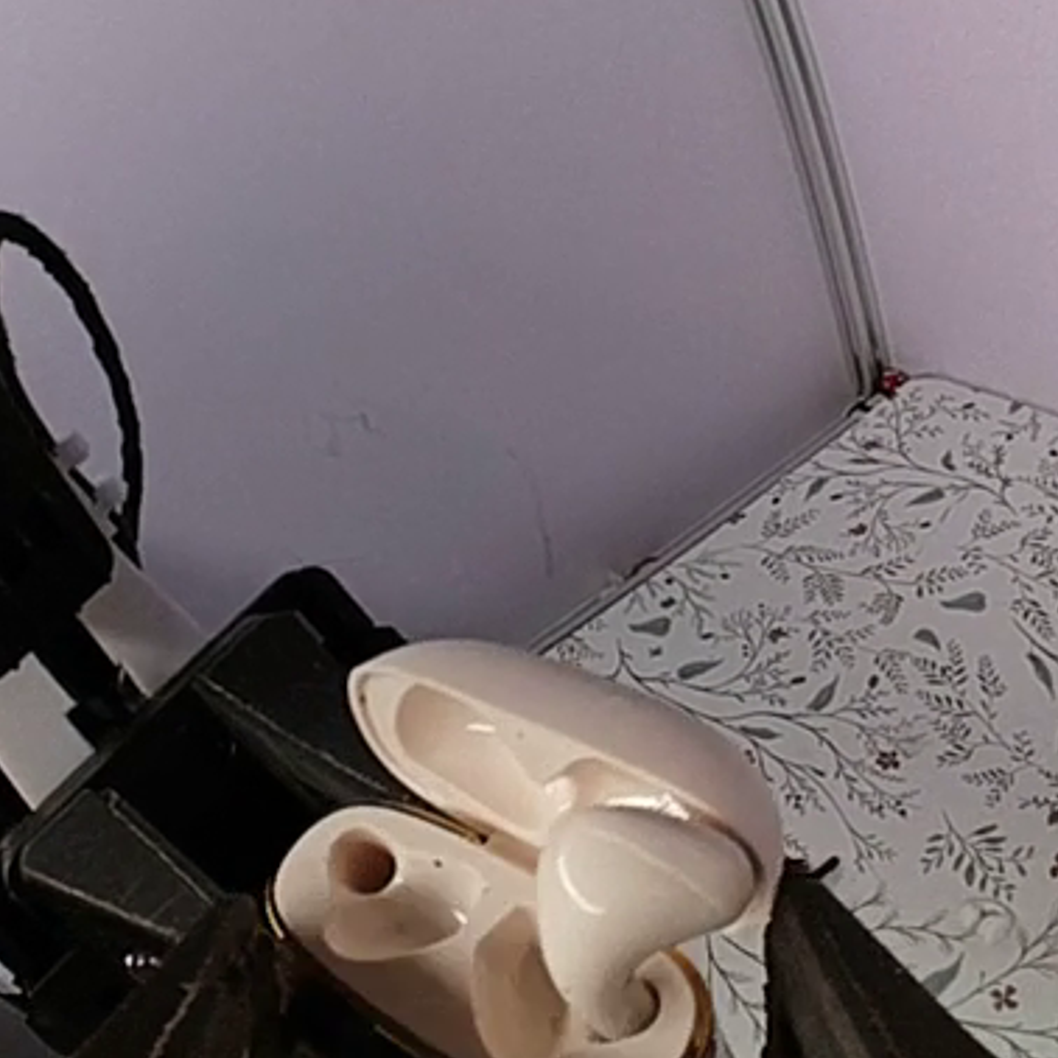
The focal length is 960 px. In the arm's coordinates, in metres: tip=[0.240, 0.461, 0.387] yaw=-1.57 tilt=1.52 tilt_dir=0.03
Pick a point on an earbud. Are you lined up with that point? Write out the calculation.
Earbud: pixel (631, 888)
Going straight down, the gripper lands at: (520, 935)
Error right in the image ≈ 0.018 m
Error up in the image ≈ -0.011 m, ignoring height (the point only appears above the landing spot because of the viewpoint)
Image right, in the arm's axes = (cos(yaw), sin(yaw)) = (cos(-1.57), sin(-1.57)) = (0.001, -1.000)
Image up, in the arm's axes = (-sin(yaw), cos(yaw)) = (1.000, 0.001)
Move = error right · image right + error up · image up = 0.018 · (0.001, -1.000) + (-0.011) · (1.000, 0.001) = (-0.011, -0.018) m
Goal = tip + move = (0.240, 0.461) + (-0.011, -0.018) = (0.229, 0.443) m
Distance to move = √((-0.011)² + (-0.018)²) = 0.021 m
Lined up (within 0.02 m)? 0.021 ≥ 0.02, so no
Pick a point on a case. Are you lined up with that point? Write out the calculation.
Case: pixel (424, 916)
Going straight down, the gripper lands at: (520, 935)
Error right in the image ≈ -0.009 m
Error up in the image ≈ 0.003 m
Image right, in the arm's axes = (cos(yaw), sin(yaw)) = (cos(-1.57), sin(-1.57)) = (0.001, -1.000)
Image up, in the arm's axes = (-sin(yaw), cos(yaw)) = (1.000, 0.001)
Move = error right · image right + error up · image up = -0.009 · (0.001, -1.000) + 0.003 · (1.000, 0.001) = (0.003, 0.009) m
Goal = tip + move = (0.240, 0.461) + (0.003, 0.009) = (0.243, 0.470) m
Distance to move = √(0.003² + 0.009²) = 0.009 m
Lined up (within 0.02 m)? 0.009 < 0.02, so yes
